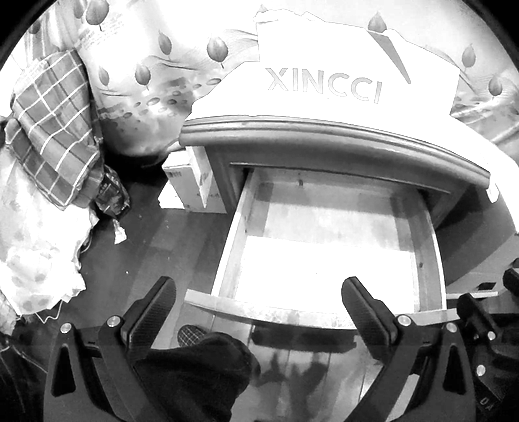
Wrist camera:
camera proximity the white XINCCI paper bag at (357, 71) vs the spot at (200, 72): the white XINCCI paper bag at (357, 71)
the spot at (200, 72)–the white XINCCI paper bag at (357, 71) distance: 47.7 centimetres
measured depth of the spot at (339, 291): 30.2 centimetres
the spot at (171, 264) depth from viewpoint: 65.4 centimetres
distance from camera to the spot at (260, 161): 27.5 centimetres
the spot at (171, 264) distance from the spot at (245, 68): 65.3 centimetres
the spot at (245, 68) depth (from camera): 37.4 centimetres
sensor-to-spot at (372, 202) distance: 39.4 centimetres
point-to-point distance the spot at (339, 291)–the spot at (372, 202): 21.9 centimetres
